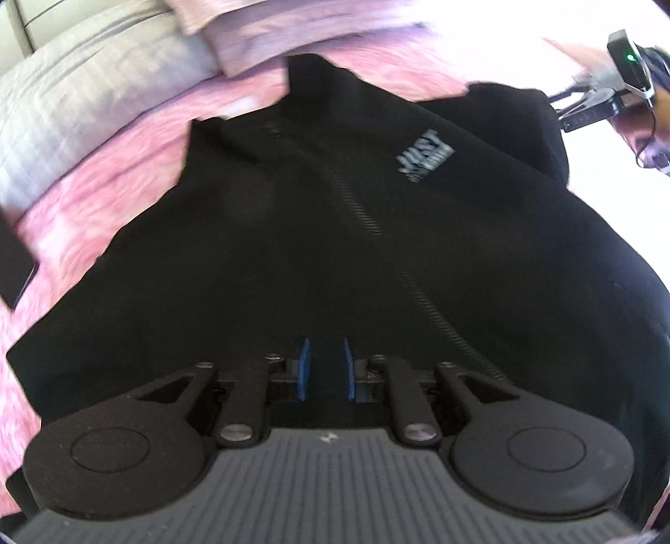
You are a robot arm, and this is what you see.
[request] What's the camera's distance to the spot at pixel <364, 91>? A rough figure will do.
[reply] 30 cm
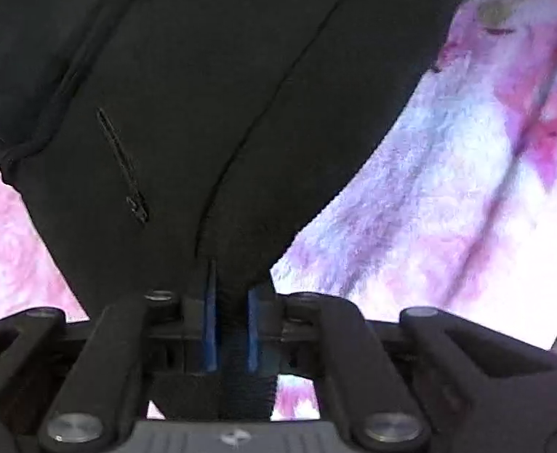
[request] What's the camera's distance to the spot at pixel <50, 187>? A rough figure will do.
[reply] 42 cm
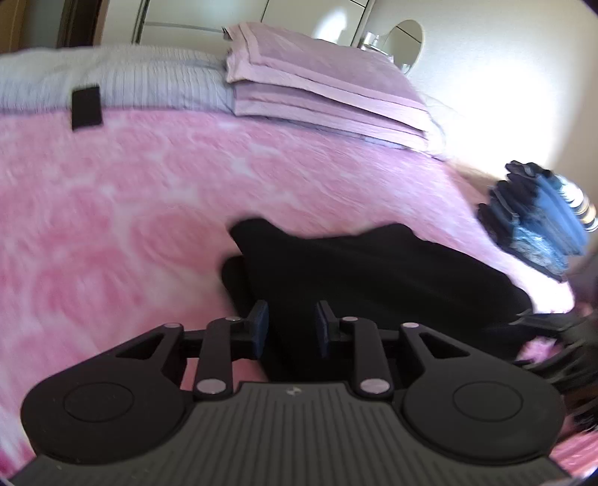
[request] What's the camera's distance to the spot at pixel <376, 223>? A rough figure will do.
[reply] 48 cm
